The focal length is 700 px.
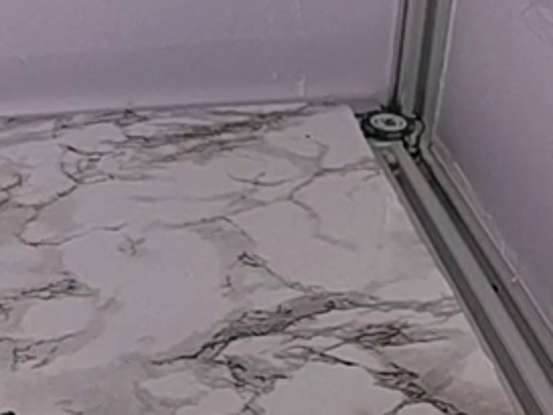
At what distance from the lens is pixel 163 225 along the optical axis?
366mm

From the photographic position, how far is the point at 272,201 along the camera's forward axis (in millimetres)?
388

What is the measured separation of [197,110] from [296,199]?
0.405 ft

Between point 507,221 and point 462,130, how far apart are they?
0.084m

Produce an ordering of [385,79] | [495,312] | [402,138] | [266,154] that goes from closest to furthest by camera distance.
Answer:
[495,312]
[266,154]
[402,138]
[385,79]

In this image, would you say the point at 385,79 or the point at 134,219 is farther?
the point at 385,79

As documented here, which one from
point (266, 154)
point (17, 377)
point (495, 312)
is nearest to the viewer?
point (17, 377)

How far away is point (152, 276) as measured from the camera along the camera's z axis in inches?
13.13

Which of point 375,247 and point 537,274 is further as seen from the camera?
point 537,274

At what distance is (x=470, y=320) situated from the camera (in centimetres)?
32.1

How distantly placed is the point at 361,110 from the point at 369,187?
0.459ft

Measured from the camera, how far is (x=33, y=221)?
0.365 metres

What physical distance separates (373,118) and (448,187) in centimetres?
8.3

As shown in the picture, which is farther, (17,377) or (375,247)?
(375,247)

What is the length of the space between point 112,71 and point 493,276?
0.296 metres

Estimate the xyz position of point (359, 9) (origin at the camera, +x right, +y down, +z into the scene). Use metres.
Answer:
(0.060, -0.144, 0.493)

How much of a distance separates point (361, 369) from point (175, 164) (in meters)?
0.187

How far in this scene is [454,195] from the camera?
1.482 feet

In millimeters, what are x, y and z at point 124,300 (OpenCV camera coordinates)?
(-70, 44, 319)

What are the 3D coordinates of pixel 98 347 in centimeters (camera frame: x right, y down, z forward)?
(-7.7, 6.1, 29.3)

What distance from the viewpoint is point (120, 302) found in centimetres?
31.8

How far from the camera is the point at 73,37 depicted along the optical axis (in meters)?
0.471

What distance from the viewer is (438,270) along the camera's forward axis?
34.1cm
